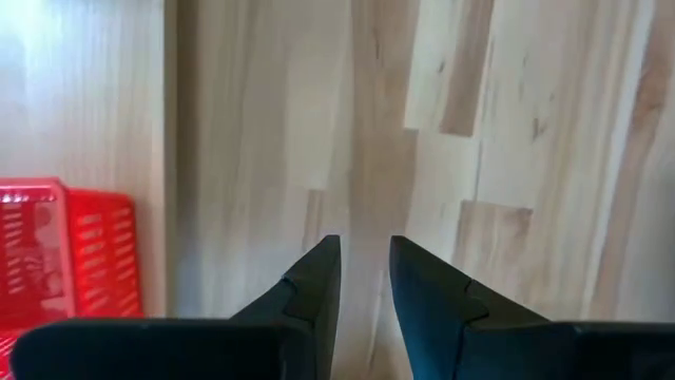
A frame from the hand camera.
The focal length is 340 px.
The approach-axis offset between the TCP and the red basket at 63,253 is 37 millimeters.
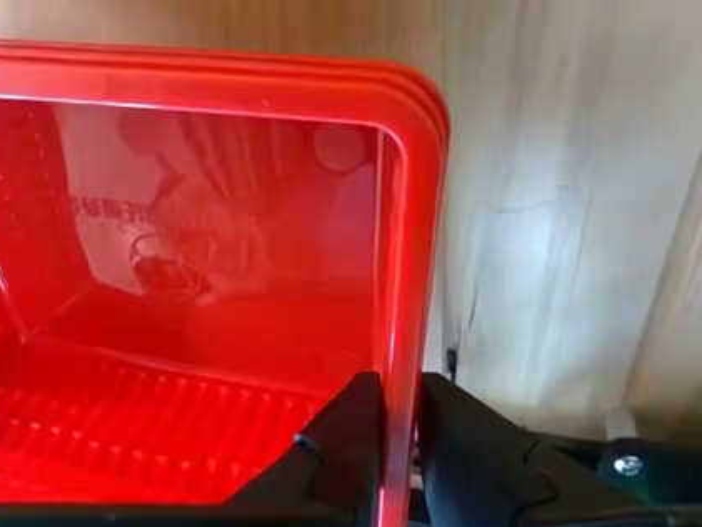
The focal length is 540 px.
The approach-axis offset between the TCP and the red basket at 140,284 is 89 millimeters.
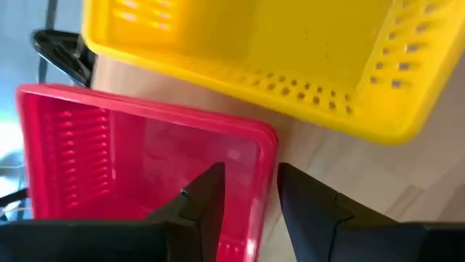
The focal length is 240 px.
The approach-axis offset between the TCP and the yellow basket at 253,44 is 92 millimeters.
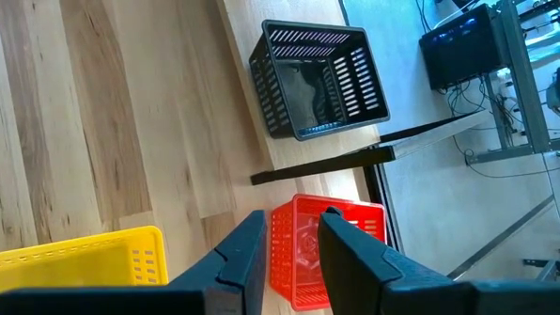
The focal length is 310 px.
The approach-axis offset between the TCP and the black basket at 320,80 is 314 millimeters.
